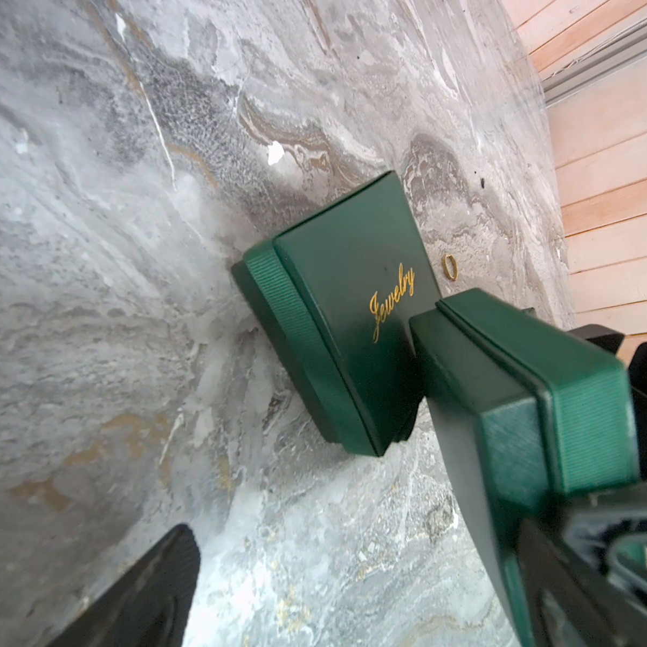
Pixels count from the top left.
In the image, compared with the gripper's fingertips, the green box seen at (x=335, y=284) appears higher.
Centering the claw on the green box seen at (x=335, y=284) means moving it 1 cm left and 4 cm up.
